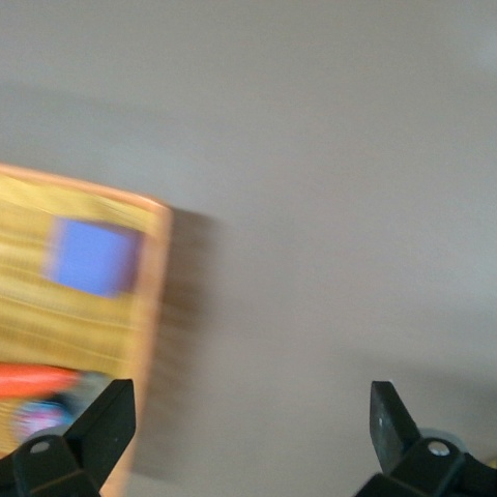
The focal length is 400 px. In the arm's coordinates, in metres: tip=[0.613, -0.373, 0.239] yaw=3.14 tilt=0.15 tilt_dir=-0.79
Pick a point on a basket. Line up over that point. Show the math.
Basket: at (6, 315)
Going straight down, the gripper lands at: (294, 318)
Gap right in the image ≈ -0.319 m
Gap up in the image ≈ 0.003 m
Image right, in the arm's axes = (cos(yaw), sin(yaw)) = (cos(3.14), sin(3.14)) = (-1.000, 0.002)
Image up, in the arm's axes = (-sin(yaw), cos(yaw)) = (-0.002, -1.000)
Move = gap right × image right + gap up × image up = -0.319 × (-1.000, 0.002) + 0.003 × (-0.002, -1.000) = (0.319, -0.004) m
Goal = tip + move = (0.613, -0.373) + (0.319, -0.004) = (0.932, -0.377) m
Length of the move = √(0.319² + (-0.004)²) = 0.319 m
Lined up before moving (within 0.02 m)? 0.319 ≥ 0.02, so no
